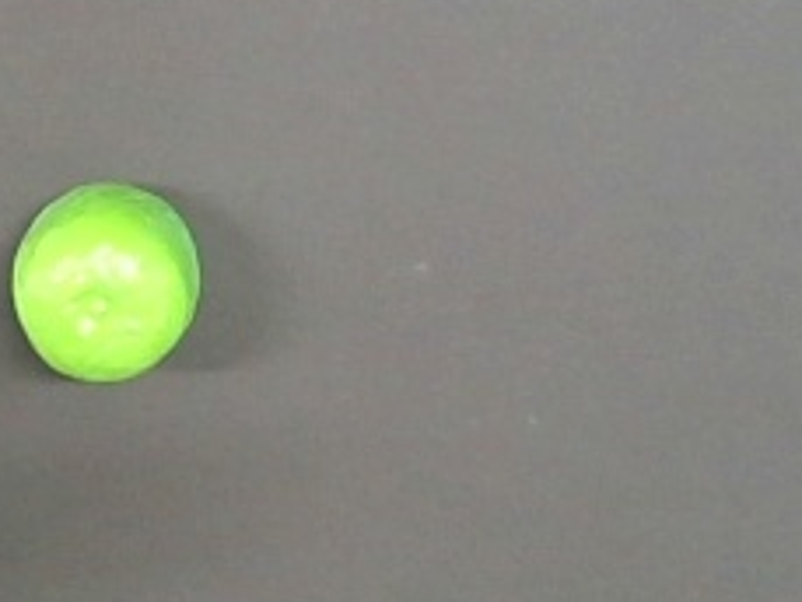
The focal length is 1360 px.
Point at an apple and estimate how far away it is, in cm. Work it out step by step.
Position in the image: (106, 278)
Edge pixels: (105, 183), (105, 383)
Apparent span = 383 - 183 = 200 px
Physical span: about 8.0 cm
Distance = focal length * physical span / apparent span = 1360 * 8.0 / 200 = 54.4 cm
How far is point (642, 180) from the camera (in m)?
0.578
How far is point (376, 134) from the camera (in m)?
0.573
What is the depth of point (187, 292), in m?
0.544
